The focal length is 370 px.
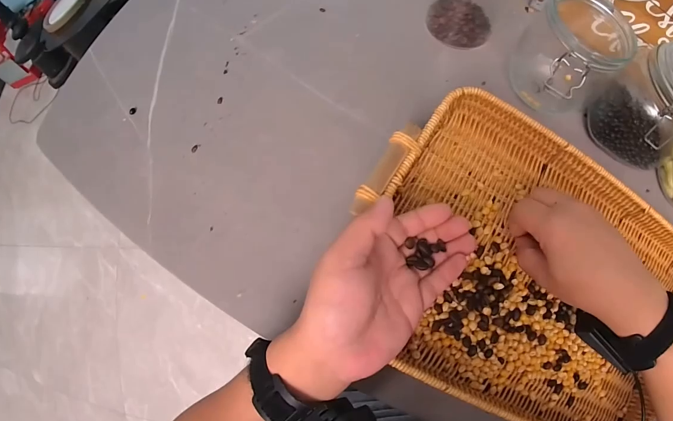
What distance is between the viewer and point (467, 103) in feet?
1.06

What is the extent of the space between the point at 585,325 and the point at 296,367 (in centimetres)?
23.7

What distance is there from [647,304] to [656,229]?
16.0 cm

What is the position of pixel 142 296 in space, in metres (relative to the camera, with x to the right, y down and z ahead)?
(-0.751, 0.289, 1.207)

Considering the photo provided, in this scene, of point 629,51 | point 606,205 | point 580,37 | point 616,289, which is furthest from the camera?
point 580,37

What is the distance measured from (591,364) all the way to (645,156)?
0.804ft

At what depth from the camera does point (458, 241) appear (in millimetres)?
269

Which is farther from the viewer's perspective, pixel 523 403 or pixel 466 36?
pixel 466 36

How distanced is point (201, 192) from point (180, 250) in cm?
6.2

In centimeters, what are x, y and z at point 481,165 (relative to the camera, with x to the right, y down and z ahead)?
(13.8, -4.6, 33.0)

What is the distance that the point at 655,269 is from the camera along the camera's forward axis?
287 mm

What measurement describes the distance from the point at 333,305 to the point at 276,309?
0.421ft

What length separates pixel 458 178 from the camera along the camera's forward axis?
0.33m

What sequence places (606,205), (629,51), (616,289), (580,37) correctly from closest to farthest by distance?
(616,289)
(629,51)
(606,205)
(580,37)

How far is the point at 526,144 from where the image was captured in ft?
1.05

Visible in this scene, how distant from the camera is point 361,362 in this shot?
0.22 metres

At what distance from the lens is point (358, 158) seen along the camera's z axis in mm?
353

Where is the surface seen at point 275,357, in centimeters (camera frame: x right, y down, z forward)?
(-4.5, 9.6, 23.0)

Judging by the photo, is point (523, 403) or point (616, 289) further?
point (523, 403)

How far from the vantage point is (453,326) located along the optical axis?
0.29 metres

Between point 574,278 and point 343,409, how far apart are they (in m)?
0.19

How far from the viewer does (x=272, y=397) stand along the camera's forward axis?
0.22 metres

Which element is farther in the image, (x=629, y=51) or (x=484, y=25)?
(x=484, y=25)
